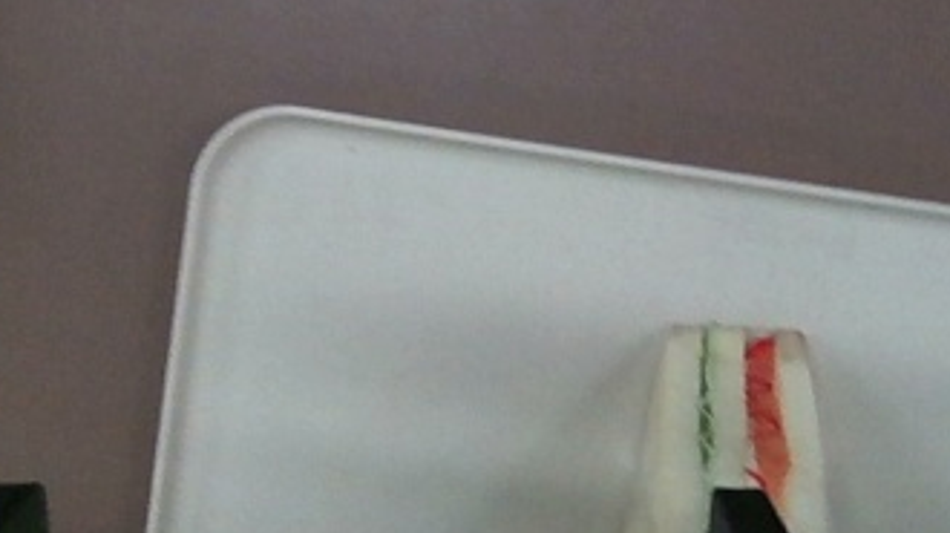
For the fingers to line up with the sandwich at (675, 522), the hand should shift 3.3in right.
On the wrist cam picture, the sandwich at (675, 522) is away from where the fingers aim, vertically, by 4.4in down.
Along the tool axis, the sandwich at (675, 522) sits beyond the tool tip by 7.9in.
